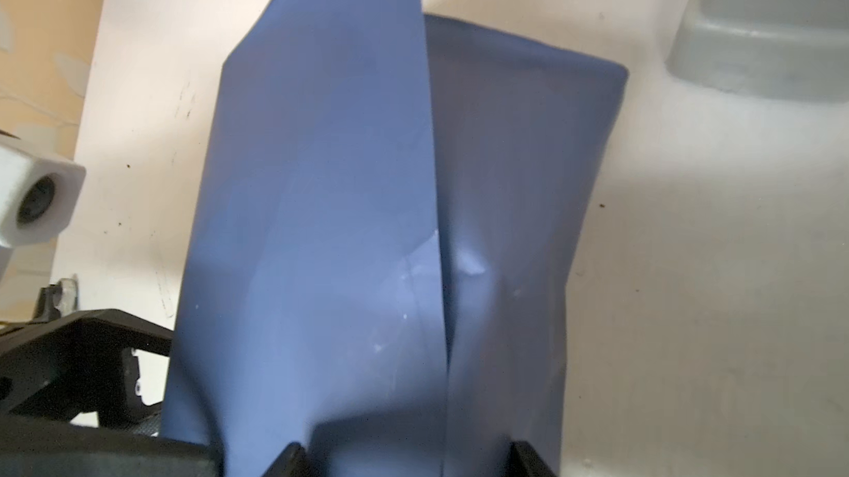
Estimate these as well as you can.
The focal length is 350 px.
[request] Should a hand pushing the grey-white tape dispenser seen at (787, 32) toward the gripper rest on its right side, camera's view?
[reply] yes
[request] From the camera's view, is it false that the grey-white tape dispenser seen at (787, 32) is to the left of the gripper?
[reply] yes
